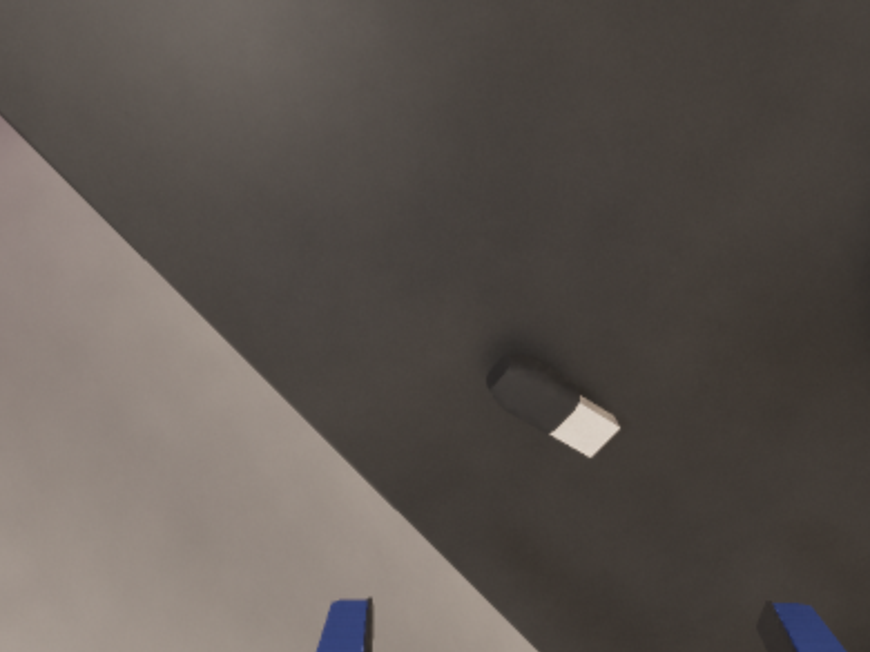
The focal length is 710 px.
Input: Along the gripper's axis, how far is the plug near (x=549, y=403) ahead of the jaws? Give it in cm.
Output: Looks like 6.2 cm.
